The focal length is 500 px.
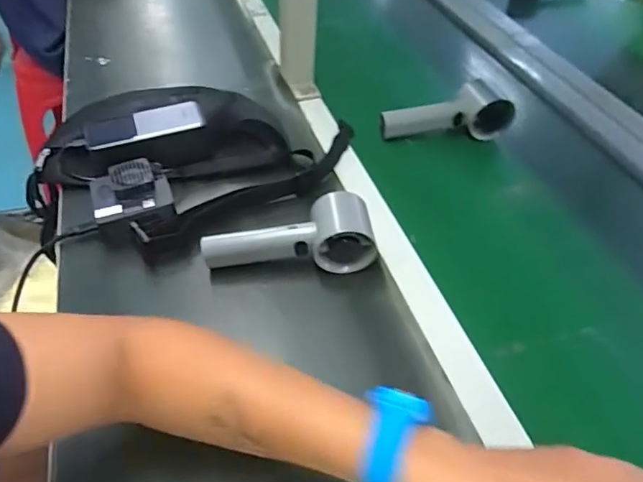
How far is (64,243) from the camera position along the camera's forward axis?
51.1 cm

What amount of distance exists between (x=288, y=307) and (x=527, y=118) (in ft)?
1.694

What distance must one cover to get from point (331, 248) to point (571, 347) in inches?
10.85

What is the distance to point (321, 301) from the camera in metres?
0.482

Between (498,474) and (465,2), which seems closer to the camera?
(498,474)

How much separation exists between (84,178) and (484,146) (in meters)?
0.480

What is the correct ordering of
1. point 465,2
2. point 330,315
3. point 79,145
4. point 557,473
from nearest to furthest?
point 557,473
point 330,315
point 79,145
point 465,2

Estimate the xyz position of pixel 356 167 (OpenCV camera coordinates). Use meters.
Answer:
(0.040, -0.084, 0.577)

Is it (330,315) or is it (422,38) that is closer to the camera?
(330,315)

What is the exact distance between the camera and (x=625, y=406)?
496 mm

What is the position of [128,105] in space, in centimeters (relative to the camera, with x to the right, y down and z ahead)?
(-23.5, -16.5, 59.5)

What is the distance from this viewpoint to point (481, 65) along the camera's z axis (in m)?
0.872

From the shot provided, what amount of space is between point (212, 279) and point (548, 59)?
61.8 cm

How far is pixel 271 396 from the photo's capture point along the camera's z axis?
11.06 inches

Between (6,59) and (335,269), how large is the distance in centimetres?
225.9

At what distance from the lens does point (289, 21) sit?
670mm

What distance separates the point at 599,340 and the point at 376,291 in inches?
9.30

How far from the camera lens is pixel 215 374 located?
279 mm

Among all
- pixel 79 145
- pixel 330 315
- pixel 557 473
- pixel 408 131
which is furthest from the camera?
pixel 408 131

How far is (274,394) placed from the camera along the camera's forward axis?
0.924ft

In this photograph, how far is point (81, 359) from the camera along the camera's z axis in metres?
0.267

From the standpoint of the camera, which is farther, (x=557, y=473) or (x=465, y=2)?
(x=465, y=2)

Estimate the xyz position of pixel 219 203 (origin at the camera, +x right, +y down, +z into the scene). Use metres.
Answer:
(-0.105, -0.038, 0.509)
